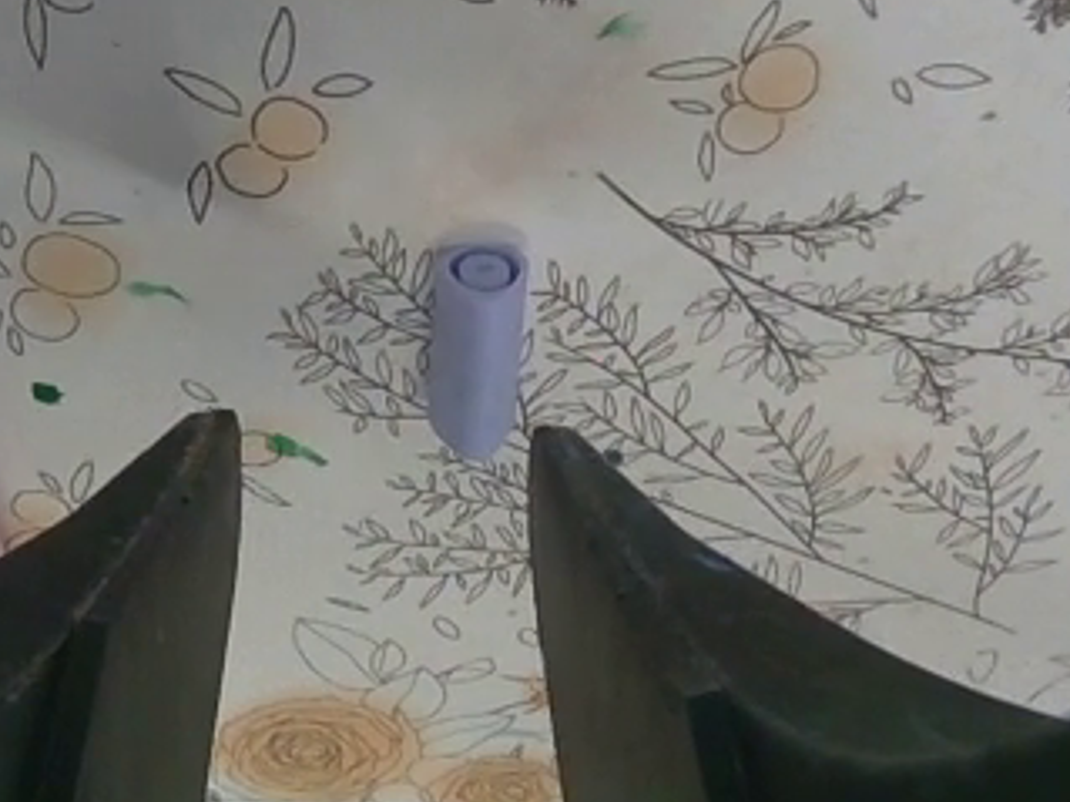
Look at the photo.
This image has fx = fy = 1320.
**Question:** depth from camera for the small lilac-blue pen cap @ <477, 276>
**Answer:** about 0.177 m

**Question:** For a two-finger grasp, how wide is the small lilac-blue pen cap @ <477, 276>?
**Answer:** about 0.012 m

